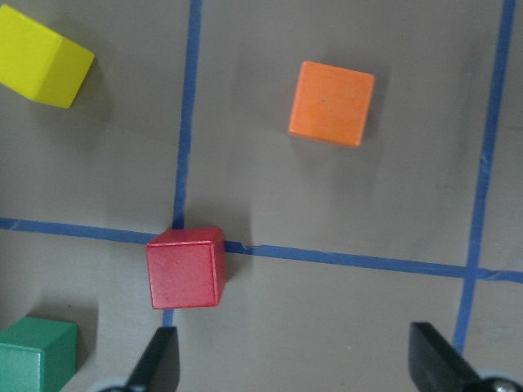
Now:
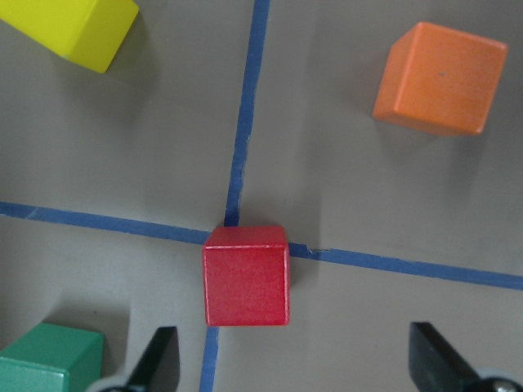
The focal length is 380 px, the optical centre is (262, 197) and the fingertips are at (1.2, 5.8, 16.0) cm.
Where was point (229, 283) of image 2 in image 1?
[169, 274]
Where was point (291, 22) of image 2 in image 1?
[217, 61]
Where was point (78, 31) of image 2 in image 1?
[41, 79]
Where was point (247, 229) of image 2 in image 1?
[189, 230]
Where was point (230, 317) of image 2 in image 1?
[171, 301]
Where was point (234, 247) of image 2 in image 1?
[172, 244]
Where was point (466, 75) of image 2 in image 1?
[342, 101]
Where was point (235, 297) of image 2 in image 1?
[174, 285]
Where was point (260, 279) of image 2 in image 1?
[194, 269]
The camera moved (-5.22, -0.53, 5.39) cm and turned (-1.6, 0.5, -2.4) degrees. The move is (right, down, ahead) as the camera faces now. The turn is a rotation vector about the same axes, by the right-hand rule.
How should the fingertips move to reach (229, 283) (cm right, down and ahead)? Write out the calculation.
Match in image 1: (169, 274)
Lens distortion: small
With the camera's turn undone = (169, 274) rotated by (1.6, -0.5, 2.4) degrees = (163, 259)
Shift in x = 163 − 229 = -66 px
Pixels from centre = 163 − 262 = -99 px
Depth = (focal length × move right − pixels from centre × move ahead) ÷ shift = (380 × (-5.22) − (-99) × 5.39) ÷ (-66) = (-1983.6 − (-533.61)) ÷ (-66) = -1449.99 ÷ (-66) = 22.0 cm
Right of the camera = (x − centre x) × depth ÷ focal length = (229 − 262) × 22.0 ÷ 380 = -1.9 cm
Down from the camera = (y − centre y) × depth ÷ focal length = (283 − 197) × 22.0 ÷ 380 = 5.0 cm
From the fingertips = (right, down, depth) − fingertips = (-1.9, 5.0, 22.0) − (1.2, 5.8, 16.0) = (-3.1, -0.8, 6.0) cm
Would closing now pinch that exact spot? no
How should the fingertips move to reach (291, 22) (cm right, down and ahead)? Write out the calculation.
Match in image 1: (217, 61)
Lens distortion: small
With the camera's turn undone = (217, 61) rotated by (1.6, -0.5, 2.4) degrees = (219, 47)
Shift in x = 219 − 291 = -72 px
Pixels from centre = 219 − 262 = -43 px
Depth = (focal length × move right − pixels from centre × move ahead) ÷ shift = (380 × (-5.22) − (-43) × 5.39) ÷ (-72) = (-1983.6 − (-231.77)) ÷ (-72) = -1751.83 ÷ (-72) = 24.3 cm
Right of the camera = (x − centre x) × depth ÷ focal length = (291 − 262) × 24.3 ÷ 380 = 1.9 cm
Down from the camera = (y − centre y) × depth ÷ focal length = (22 − 197) × 24.3 ÷ 380 = -11.2 cm
From the fingertips = (right, down, depth) − fingertips = (1.9, -11.2, 24.3) − (1.2, 5.8, 16.0) = (0.7, -17.0, 8.3) cm
Would closing now pinch that exact spot? no
